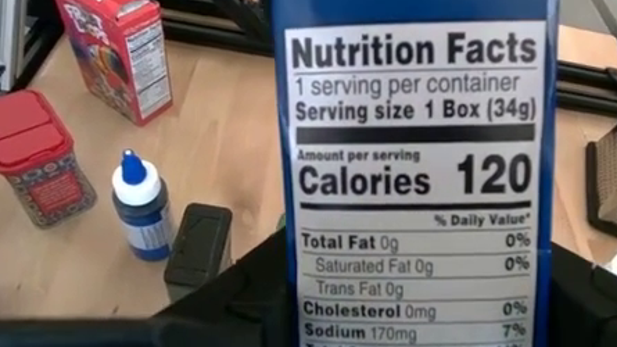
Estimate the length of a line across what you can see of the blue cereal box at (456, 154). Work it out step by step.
Actual size: about 3.9 cm
Opposite edges: (283, 154), (552, 154)
Size in pixels = 552 - 283 = 269 px
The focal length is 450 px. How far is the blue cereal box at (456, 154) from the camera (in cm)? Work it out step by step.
Depth = focal length * actual size / size in pixels = 450 * 3.9 / 269 = 6.5 cm
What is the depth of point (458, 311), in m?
0.068
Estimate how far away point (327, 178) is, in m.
0.067
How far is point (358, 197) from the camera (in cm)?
6.7
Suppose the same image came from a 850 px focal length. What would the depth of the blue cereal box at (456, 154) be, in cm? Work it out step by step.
Depth = focal length * actual size / size in pixels = 850 * 3.9 / 269 = 12.3 cm
